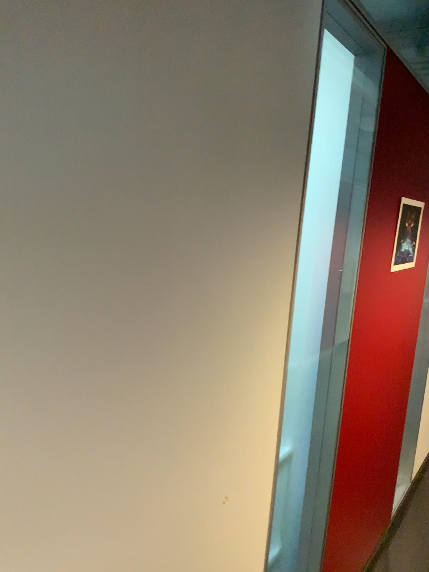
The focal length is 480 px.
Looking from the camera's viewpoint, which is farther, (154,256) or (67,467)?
(154,256)

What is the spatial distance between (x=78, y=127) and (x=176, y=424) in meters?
0.50

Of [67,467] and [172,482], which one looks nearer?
[67,467]

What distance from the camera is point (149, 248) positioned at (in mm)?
691

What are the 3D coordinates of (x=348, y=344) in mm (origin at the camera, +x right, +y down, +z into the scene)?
(444, 212, 1567)

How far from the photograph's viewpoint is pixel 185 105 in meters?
0.71

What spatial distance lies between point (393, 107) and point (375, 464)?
1.52 m

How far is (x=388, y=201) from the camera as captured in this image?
164 cm

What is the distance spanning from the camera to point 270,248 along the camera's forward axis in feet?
3.30

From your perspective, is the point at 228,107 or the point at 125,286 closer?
the point at 125,286

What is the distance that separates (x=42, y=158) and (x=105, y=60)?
0.50 ft

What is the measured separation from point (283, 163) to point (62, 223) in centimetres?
57

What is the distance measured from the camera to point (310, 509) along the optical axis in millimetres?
1611

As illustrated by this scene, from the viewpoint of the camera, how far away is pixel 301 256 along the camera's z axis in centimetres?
151

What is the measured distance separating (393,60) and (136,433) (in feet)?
4.65

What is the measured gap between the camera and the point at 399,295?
1.83 meters

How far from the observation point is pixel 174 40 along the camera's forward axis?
0.67m

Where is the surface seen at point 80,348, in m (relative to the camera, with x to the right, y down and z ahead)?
(-0.17, 0.09, 0.61)

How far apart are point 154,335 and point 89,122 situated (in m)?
0.32

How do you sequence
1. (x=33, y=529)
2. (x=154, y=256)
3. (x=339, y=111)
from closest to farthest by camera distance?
(x=33, y=529) < (x=154, y=256) < (x=339, y=111)

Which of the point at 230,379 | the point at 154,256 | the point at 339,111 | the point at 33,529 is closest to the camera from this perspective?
the point at 33,529

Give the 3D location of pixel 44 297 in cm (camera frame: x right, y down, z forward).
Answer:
(-20, 2, 55)

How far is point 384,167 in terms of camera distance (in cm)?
161
